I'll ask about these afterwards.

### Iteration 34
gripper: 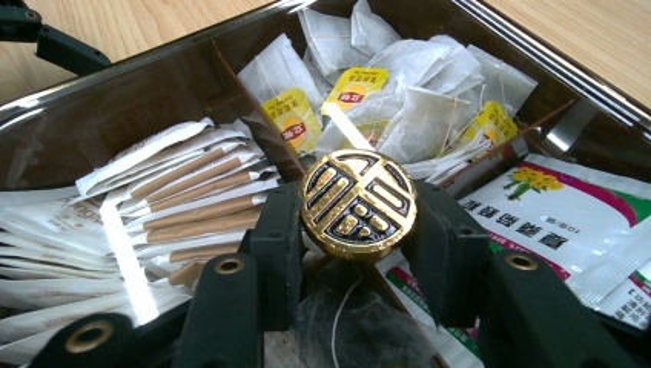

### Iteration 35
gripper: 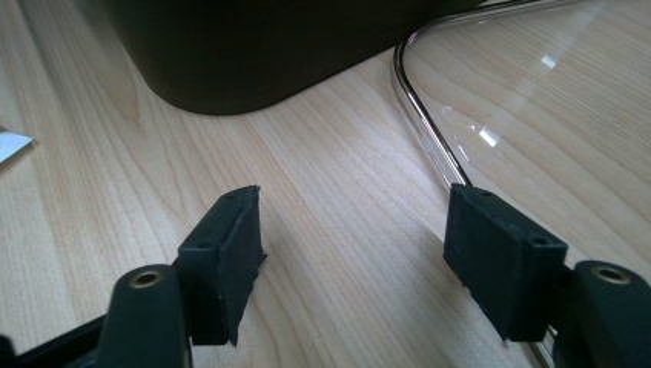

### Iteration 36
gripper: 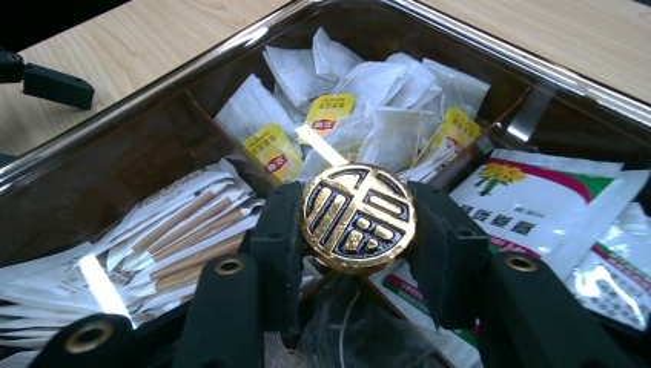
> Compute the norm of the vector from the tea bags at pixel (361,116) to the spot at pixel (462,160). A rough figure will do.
Close to 53 mm.
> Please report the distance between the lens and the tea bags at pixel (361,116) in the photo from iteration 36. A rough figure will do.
Looks like 159 mm.
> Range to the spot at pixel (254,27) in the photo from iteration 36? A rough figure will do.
189 mm or so.
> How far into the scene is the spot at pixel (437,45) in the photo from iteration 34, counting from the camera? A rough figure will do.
The depth is 160 mm.
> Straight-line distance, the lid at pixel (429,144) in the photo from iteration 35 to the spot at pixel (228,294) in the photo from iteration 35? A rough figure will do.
I'd say 95 mm.
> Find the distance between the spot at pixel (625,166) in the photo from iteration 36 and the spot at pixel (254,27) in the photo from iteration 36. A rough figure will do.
About 194 mm, straight-line.
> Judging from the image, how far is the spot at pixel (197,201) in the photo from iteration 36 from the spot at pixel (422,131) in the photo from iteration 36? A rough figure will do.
116 mm
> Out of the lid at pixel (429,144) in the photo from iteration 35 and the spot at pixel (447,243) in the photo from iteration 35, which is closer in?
It looks like the spot at pixel (447,243) in the photo from iteration 35 is nearer.
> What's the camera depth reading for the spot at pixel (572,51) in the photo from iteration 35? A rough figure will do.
It's about 155 mm away.
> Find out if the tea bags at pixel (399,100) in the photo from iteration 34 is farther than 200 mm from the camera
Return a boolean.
false
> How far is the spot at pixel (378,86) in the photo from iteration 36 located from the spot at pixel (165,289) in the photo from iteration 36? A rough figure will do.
About 136 mm.
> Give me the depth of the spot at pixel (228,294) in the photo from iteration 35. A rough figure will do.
The camera is 61 mm from the spot at pixel (228,294) in the photo from iteration 35.
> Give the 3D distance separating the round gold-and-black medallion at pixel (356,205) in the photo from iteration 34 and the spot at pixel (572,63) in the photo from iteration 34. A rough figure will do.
That's roughly 128 mm.
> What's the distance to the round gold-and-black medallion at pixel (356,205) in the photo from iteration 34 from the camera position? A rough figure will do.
I'd say 92 mm.
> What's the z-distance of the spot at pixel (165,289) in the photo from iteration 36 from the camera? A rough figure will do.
Roughly 131 mm from the viewpoint.
